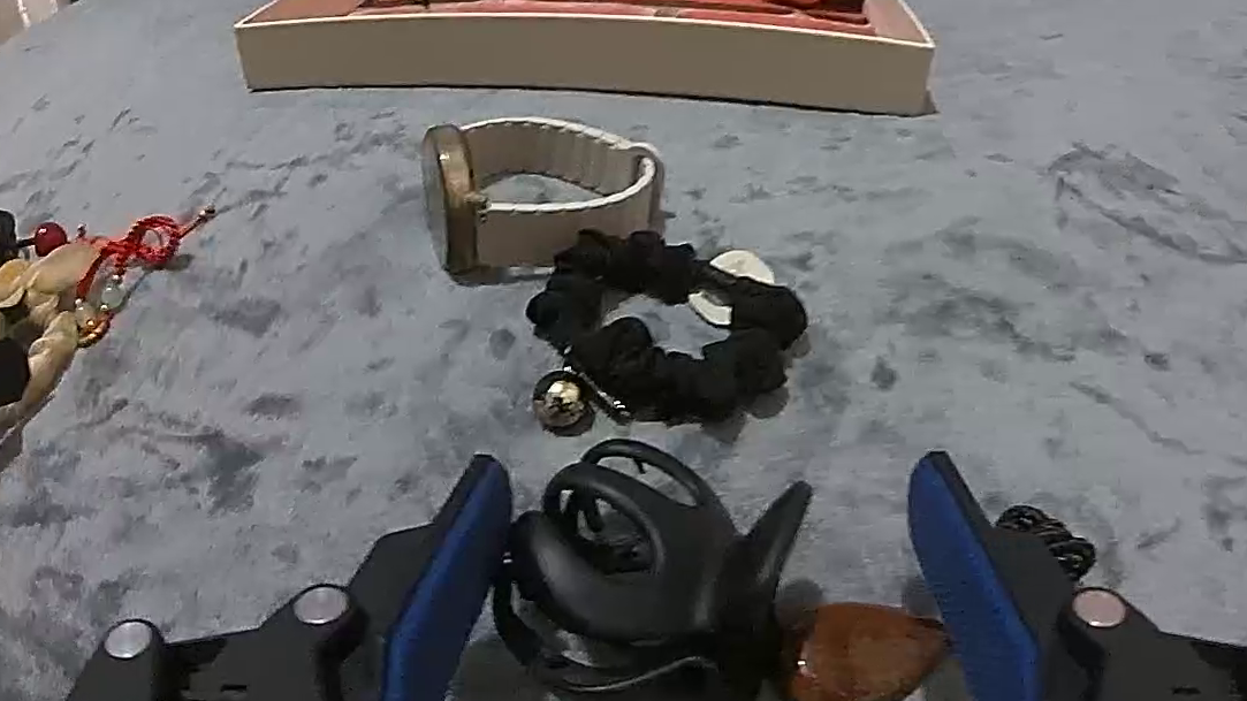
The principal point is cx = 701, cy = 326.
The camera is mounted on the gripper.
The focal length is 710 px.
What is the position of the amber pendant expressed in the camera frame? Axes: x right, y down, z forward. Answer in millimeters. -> (27, 71, 120)
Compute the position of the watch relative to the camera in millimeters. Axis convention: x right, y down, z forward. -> (-64, -15, 193)
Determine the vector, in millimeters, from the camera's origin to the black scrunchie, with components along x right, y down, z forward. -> (-11, 23, 167)
